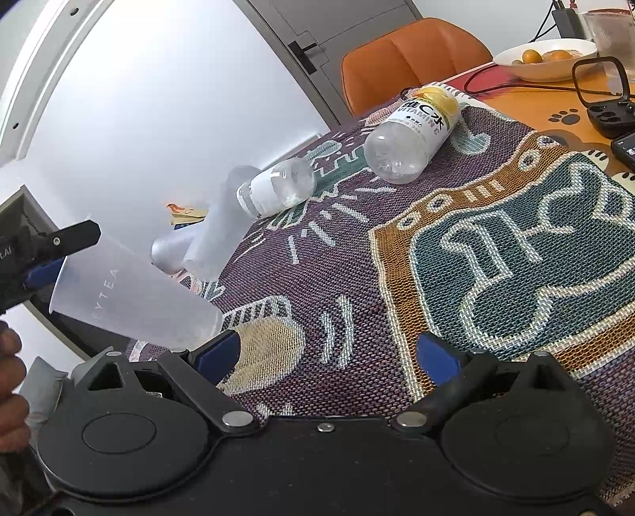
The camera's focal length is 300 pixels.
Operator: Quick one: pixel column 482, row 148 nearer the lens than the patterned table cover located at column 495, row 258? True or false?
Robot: False.
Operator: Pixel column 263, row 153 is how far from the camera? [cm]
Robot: 183.6 cm.
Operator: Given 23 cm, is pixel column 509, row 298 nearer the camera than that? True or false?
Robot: True.
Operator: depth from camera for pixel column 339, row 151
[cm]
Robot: 48.1 cm.
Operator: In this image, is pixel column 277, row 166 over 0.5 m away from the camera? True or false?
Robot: False.
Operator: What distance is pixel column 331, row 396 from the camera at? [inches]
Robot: 6.3 in.
